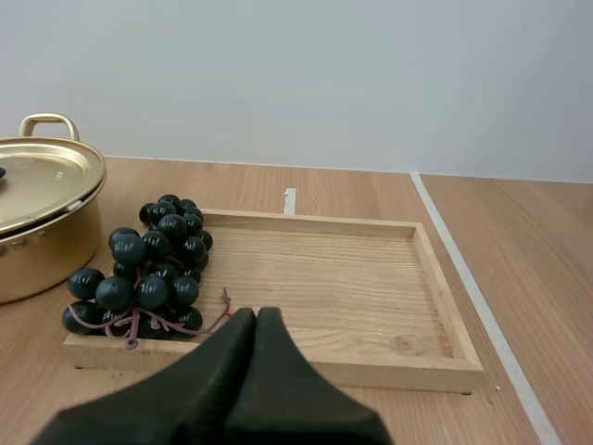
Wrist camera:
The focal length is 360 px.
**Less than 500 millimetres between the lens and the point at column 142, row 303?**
yes

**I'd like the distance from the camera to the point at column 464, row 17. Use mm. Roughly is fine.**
377 millimetres

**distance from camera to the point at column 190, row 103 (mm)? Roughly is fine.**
438 millimetres

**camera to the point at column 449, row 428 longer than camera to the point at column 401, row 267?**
no

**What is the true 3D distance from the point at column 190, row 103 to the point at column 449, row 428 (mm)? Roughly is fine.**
418 millimetres

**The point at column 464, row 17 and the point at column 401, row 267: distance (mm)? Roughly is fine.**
279 millimetres

